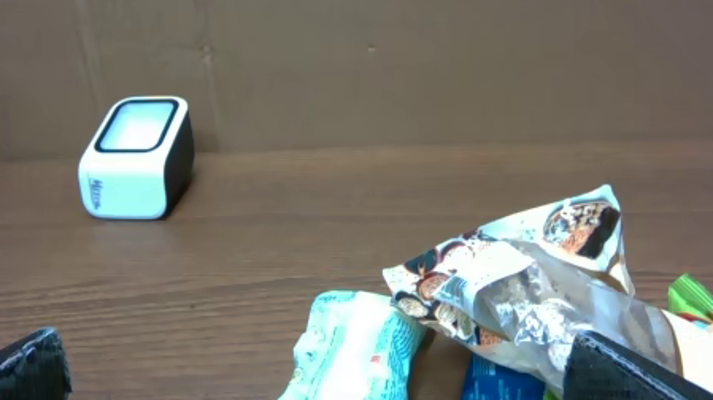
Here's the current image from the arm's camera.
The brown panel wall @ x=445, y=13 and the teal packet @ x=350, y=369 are 420 millimetres apart.
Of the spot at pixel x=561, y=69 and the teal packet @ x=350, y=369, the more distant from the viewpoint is the spot at pixel x=561, y=69.
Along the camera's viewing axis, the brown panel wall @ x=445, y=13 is 562 millimetres out.
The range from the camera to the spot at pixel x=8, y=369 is 75 millimetres.
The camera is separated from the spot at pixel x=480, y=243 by 309 millimetres.
